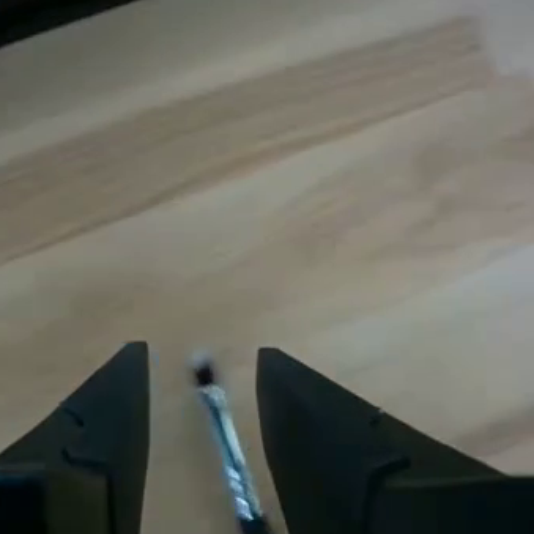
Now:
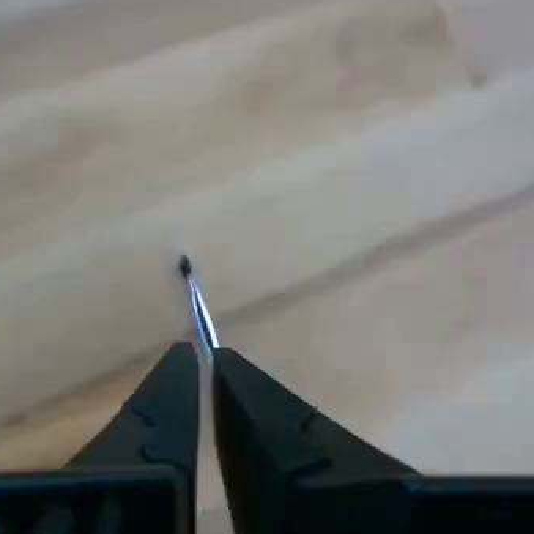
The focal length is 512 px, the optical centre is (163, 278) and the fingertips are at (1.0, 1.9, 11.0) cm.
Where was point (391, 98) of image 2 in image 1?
[496, 234]
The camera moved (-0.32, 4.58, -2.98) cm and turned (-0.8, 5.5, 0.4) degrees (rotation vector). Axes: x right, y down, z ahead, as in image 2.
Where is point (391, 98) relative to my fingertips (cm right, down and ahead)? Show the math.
Same point in image 1: (496, 234)
Lens distortion: small
Corrected for the turn = (496, 234) rotated by (0.8, -5.5, -0.4) degrees = (430, 227)
Parallax in y = 227 − 98 = 129 px
Pixels from centre = 227 − 278 = -51 px
Depth = (focal length × move down − pixels from centre × move ahead) / parallax = (512 × 4.58 − (-51) × (-2.98)) / 129 = (2344.96 − 151.98) / 129 = 2192.98 / 129 = 17.0 cm
Right of the camera = (x − centre x) × depth / focal length = (391 − 163) × 17.0 / 512 = 7.6 cm
Down from the camera = (y − centre y) × depth / focal length = (98 − 278) × 17.0 / 512 = -6.0 cm
From the fingertips = (right, down, depth) − fingertips = (7.6, -6.0, 17.0) − (1.0, 1.9, 11.0) = (6.6, -7.9, 6.0) cm
Would the fingertips close on that exact spot? no
